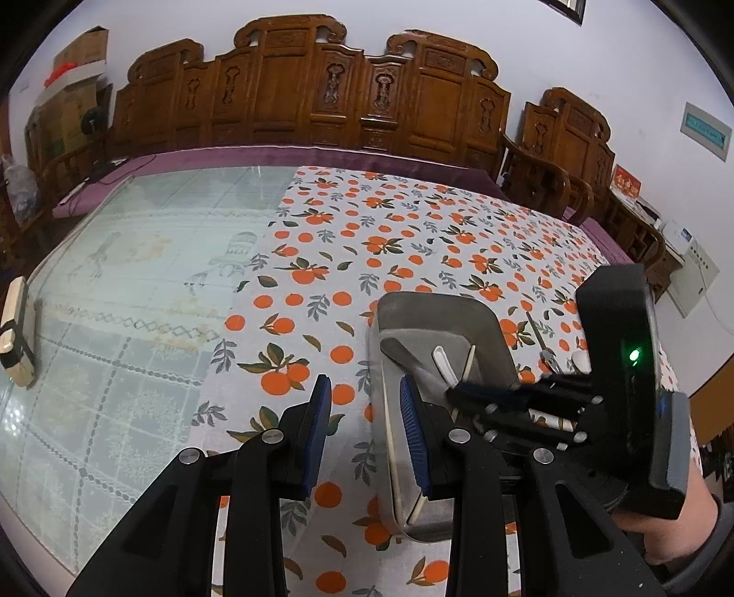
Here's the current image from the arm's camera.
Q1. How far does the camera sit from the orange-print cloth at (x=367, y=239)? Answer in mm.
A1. 407 mm

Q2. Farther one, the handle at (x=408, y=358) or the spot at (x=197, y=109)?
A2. the spot at (x=197, y=109)

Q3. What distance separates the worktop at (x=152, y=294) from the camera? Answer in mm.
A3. 286 mm

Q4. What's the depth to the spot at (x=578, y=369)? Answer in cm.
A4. 29.7 cm

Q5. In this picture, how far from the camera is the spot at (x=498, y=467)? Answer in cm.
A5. 6.1 cm

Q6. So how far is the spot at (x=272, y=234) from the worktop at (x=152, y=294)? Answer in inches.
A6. 7.6 in

